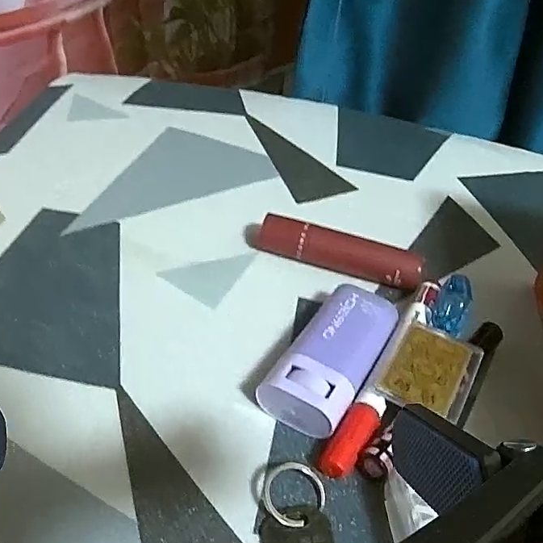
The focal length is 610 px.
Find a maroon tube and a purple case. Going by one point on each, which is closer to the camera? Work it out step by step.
Maroon tube: at (336, 251), depth ≈ 34.3 cm
Purple case: at (309, 390), depth ≈ 26.1 cm
Comparison: 26.1 < 34.3
Closer to the camera: purple case
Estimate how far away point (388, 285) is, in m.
0.34
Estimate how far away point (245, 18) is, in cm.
111.2
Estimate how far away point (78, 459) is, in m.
0.26
